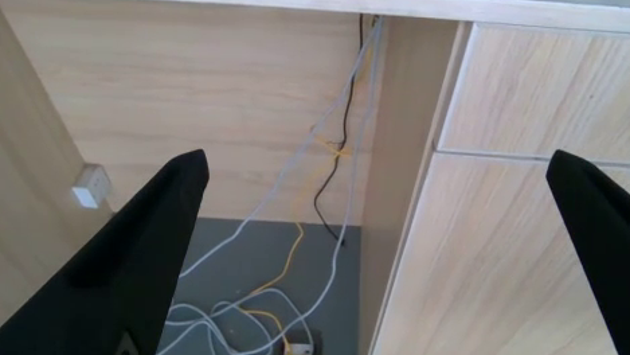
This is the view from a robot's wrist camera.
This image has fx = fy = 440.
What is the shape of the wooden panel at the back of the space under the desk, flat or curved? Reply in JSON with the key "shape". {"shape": "flat"}
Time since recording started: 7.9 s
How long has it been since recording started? It has been 7.9 s since recording started.
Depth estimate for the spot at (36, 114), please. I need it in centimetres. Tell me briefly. 109.2 centimeters from the camera.
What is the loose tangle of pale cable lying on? The tangle of pale cable is lying on the floor.
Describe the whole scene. The photo looks into the space under a desk with light wood-grain panels and a dark grey floor. Several cables hang down at the back, and some lie in loose loops below. Two black gripper fingers reach in from the left and right edges.
